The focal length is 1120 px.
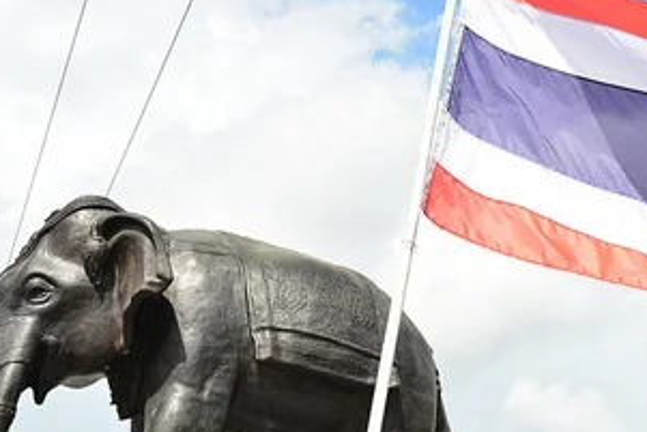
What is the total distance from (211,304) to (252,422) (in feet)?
2.40

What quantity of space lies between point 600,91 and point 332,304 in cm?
201

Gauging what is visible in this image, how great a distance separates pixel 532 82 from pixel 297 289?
1863 mm

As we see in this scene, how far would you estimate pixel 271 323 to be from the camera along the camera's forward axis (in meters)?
6.43

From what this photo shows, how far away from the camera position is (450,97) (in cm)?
552

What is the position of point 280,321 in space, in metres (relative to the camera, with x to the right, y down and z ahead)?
(-0.24, 0.60, 6.45)

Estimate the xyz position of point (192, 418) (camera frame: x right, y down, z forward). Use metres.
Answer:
(-0.71, 1.09, 6.13)

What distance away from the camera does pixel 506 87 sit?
5.70m

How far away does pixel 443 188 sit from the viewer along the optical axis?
211 inches

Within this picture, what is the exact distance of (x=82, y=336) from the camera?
6.50m

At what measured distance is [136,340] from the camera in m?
6.58

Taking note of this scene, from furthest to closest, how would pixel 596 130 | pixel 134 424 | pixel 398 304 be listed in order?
pixel 134 424 → pixel 596 130 → pixel 398 304

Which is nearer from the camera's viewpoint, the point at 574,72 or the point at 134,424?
the point at 574,72

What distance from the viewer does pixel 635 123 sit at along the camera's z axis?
19.4 ft

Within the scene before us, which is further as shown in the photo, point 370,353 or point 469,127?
point 370,353

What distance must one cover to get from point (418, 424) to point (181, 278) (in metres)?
1.69

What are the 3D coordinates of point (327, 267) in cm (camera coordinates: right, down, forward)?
(3, 32, 692)

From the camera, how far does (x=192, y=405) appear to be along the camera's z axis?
6.13 metres

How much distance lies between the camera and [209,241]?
22.2ft

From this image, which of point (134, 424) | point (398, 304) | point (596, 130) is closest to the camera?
point (398, 304)

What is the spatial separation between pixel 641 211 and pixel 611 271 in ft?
1.41

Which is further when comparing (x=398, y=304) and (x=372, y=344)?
(x=372, y=344)

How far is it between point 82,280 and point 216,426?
3.79ft
